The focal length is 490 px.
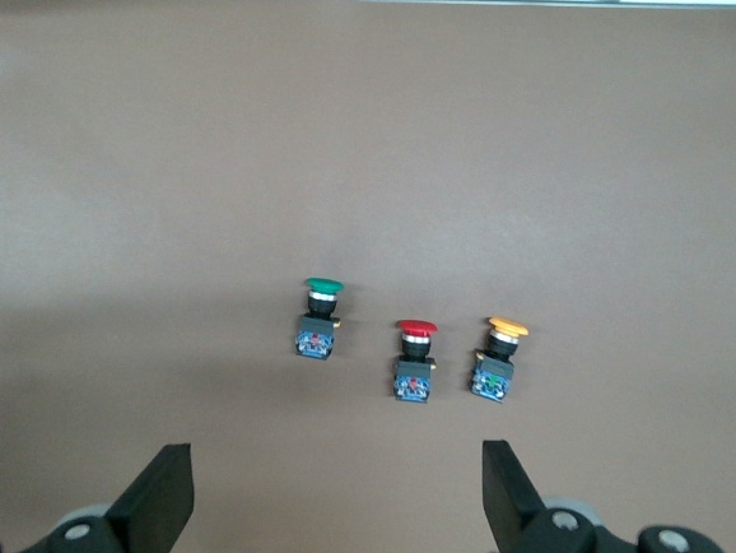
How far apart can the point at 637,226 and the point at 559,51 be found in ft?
0.643

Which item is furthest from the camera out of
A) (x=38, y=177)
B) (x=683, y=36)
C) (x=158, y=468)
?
(x=38, y=177)

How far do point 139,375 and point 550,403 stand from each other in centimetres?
43.5

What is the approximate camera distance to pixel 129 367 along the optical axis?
52.9 centimetres

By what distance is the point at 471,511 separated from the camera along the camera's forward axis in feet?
1.687

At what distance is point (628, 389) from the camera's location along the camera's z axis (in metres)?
0.503

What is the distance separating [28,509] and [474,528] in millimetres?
482

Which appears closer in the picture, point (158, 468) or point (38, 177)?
point (158, 468)

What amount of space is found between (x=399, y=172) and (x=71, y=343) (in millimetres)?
396

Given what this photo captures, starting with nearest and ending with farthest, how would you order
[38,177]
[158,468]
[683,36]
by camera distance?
[158,468]
[683,36]
[38,177]

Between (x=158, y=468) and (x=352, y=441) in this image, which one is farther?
(x=352, y=441)

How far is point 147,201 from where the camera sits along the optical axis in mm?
523

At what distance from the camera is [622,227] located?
1.641 feet

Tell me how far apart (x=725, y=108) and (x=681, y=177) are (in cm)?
8.2

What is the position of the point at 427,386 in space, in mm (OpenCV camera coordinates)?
(59, 109, 488)

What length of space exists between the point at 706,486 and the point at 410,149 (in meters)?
0.460

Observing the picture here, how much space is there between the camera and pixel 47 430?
534 mm

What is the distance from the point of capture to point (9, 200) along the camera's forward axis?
53.0 cm

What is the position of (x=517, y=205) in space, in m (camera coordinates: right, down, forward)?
(0.154, -0.073, 0.505)

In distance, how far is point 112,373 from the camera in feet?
1.738

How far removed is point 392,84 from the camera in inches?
20.00

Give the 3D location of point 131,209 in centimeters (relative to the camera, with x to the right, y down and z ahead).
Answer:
(-25.2, -7.2, 52.4)
